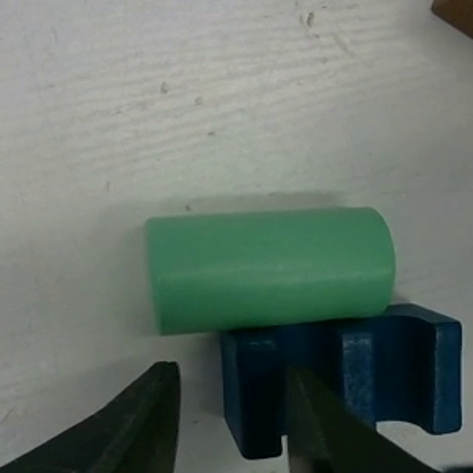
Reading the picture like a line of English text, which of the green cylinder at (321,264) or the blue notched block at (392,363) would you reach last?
the blue notched block
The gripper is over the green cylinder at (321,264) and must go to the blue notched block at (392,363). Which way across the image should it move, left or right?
right
